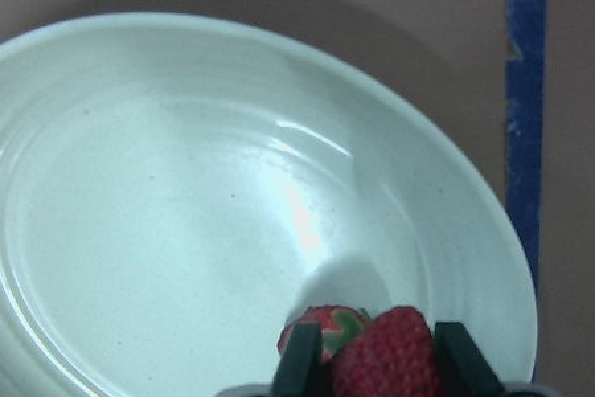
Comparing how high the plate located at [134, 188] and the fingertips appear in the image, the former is higher.
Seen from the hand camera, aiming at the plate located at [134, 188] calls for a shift up.
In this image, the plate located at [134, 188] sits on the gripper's left.
